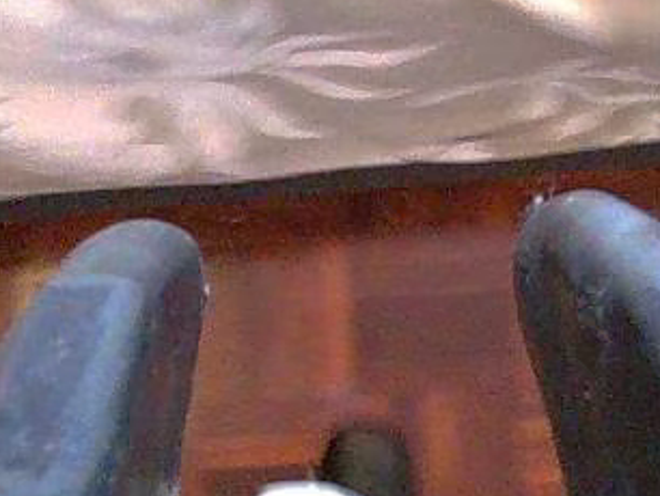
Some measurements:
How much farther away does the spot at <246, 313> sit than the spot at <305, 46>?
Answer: Around 33.1 centimeters deeper.
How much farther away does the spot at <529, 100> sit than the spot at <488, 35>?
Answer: Around 6.7 centimeters deeper.
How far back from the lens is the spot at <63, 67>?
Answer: Its depth is about 37.3 centimeters.
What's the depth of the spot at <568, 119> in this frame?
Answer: Depth: 48.8 centimeters.
